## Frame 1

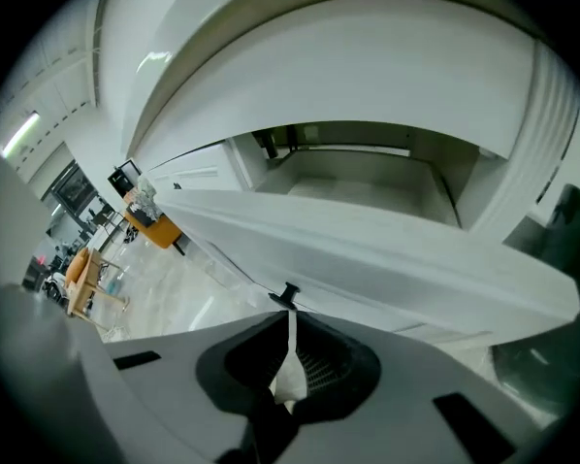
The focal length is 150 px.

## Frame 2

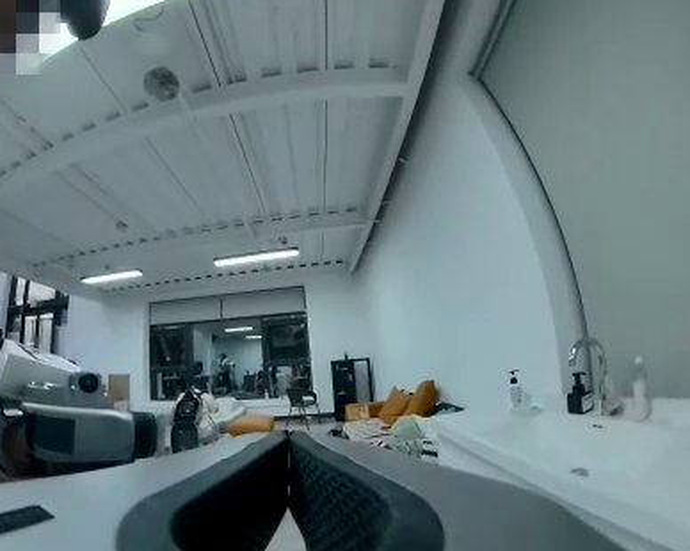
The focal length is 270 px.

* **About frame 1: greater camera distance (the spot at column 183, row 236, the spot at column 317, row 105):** the spot at column 183, row 236
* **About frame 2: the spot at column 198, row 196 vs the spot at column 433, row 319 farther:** the spot at column 198, row 196
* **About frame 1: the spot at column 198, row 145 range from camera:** 17.0 centimetres
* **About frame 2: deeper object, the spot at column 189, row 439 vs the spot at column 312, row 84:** the spot at column 189, row 439
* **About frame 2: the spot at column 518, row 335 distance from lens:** 117.9 centimetres
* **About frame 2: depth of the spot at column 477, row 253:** 149.5 centimetres
